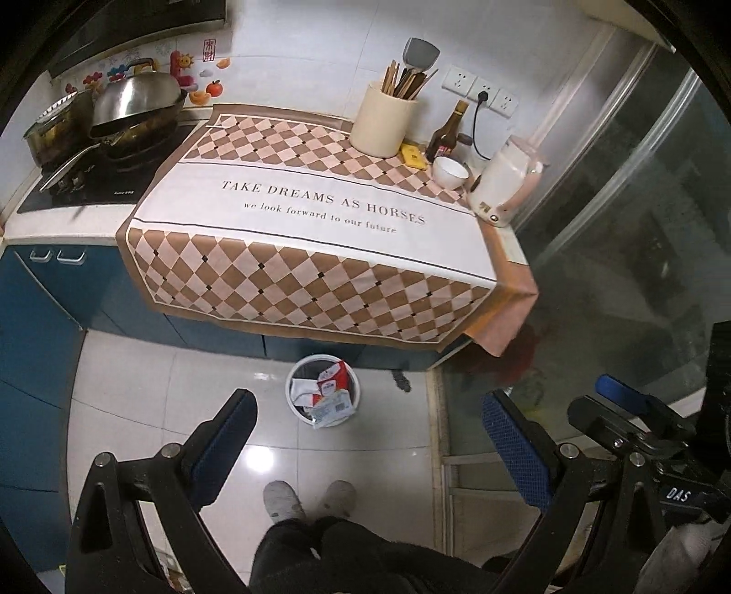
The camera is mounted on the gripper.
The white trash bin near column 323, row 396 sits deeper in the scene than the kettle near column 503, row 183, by 28.8 cm.
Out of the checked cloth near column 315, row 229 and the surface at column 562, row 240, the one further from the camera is the surface at column 562, row 240.
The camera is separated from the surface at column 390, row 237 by 60.2 cm.
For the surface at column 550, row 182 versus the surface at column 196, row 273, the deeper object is the surface at column 550, row 182.
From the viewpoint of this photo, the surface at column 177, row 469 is 6.2 cm away.
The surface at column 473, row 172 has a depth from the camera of 89.1 cm.
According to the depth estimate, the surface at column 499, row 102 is 69.6 cm from the camera.
